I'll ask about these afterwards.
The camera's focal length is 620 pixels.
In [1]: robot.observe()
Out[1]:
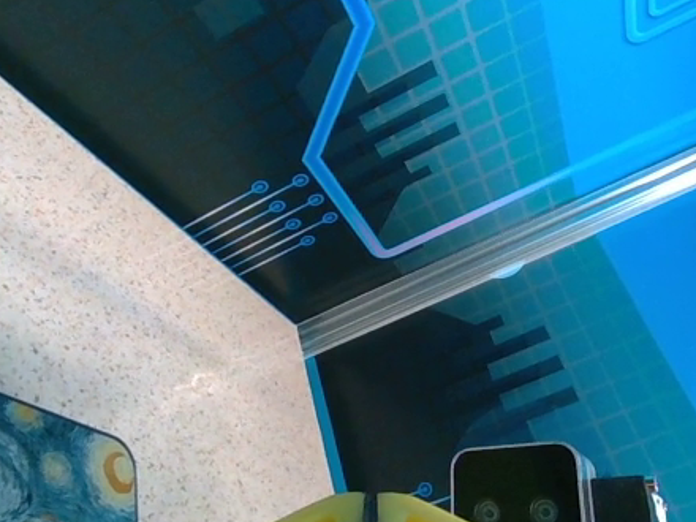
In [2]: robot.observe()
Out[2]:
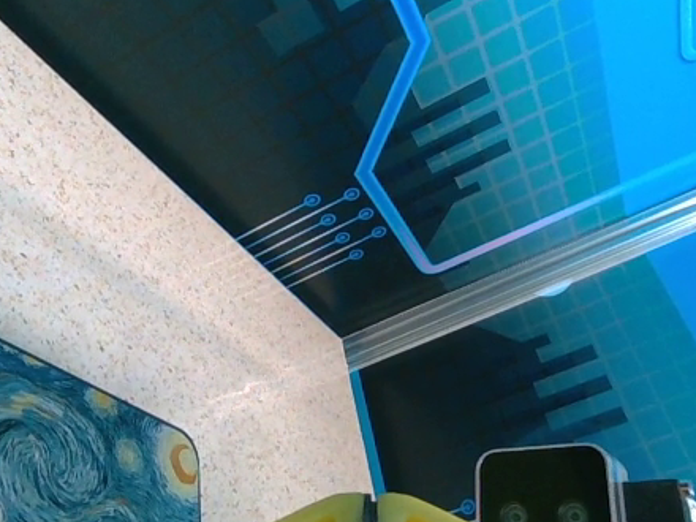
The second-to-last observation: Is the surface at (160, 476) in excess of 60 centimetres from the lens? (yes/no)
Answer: no
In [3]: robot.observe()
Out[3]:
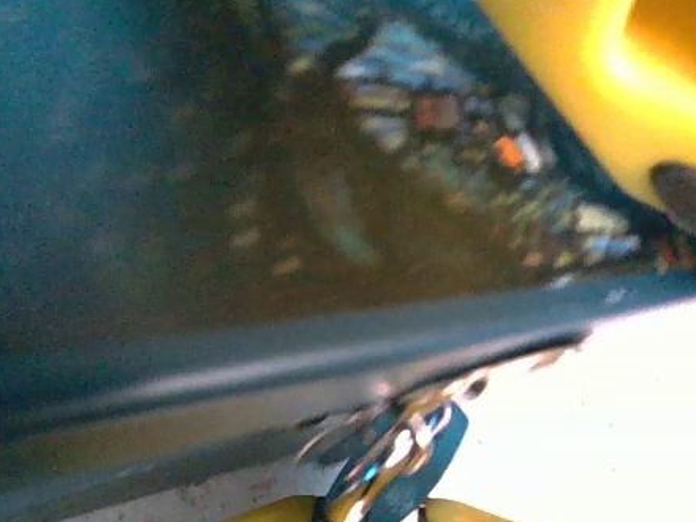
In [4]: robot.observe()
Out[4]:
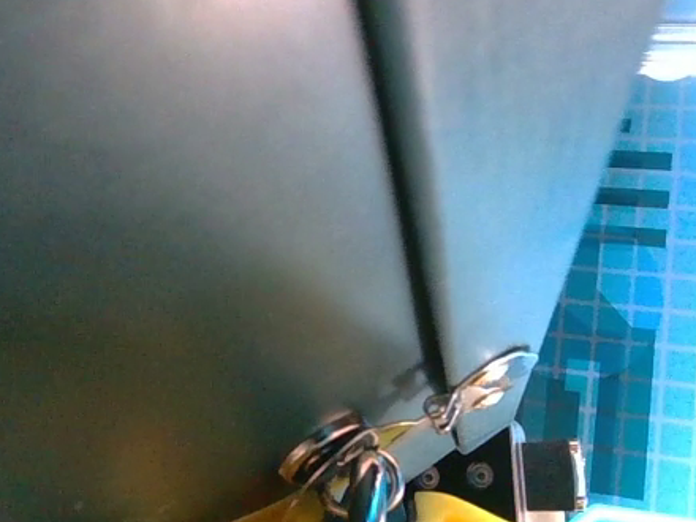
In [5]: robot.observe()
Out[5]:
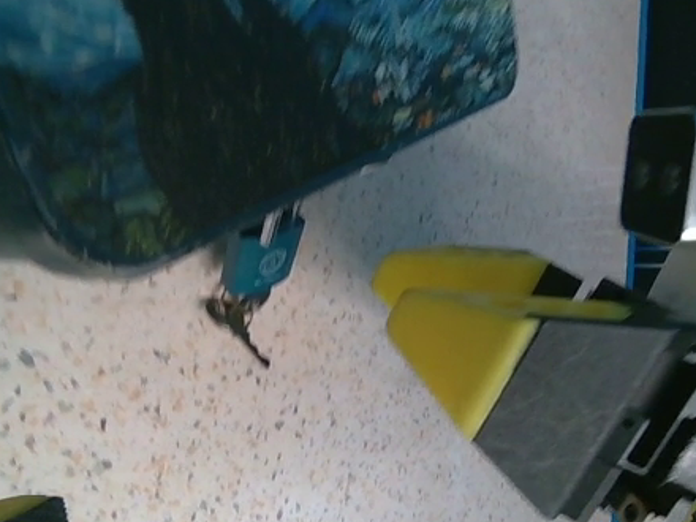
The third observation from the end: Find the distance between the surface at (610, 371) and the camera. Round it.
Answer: 17 centimetres
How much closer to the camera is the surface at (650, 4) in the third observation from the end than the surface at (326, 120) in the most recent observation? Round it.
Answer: 9 centimetres
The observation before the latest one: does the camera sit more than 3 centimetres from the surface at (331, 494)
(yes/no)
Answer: yes
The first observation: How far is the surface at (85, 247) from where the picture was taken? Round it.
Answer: 47 centimetres
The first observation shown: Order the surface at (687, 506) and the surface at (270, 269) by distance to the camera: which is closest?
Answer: the surface at (687, 506)
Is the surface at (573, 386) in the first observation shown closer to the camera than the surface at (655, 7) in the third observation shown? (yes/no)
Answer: no
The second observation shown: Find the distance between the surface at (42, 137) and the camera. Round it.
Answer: 43 centimetres
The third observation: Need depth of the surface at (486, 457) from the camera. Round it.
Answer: 13 centimetres
